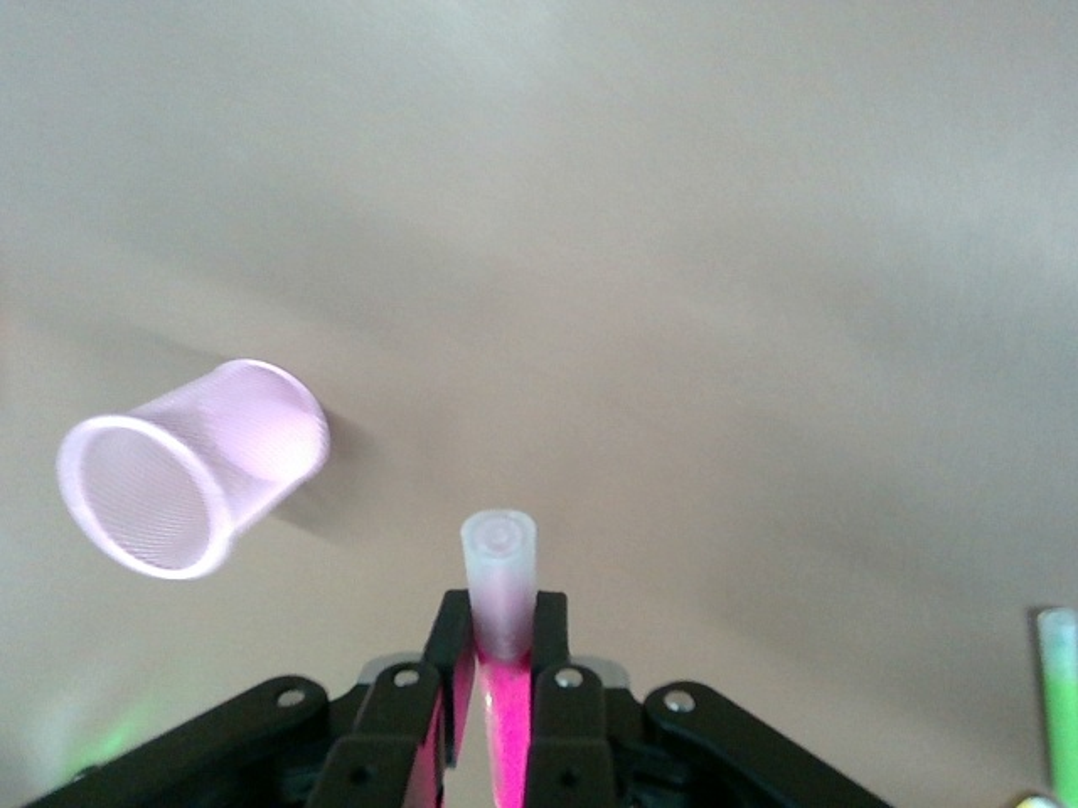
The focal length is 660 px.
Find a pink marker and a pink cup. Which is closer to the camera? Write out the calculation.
Pink marker: at (499, 591), depth ≈ 14.4 cm
Pink cup: at (194, 463), depth ≈ 30.1 cm
Depths: 14.4 < 30.1
Closer to the camera: pink marker
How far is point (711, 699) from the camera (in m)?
0.111
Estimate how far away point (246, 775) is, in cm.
9.9
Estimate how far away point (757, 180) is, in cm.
28.9
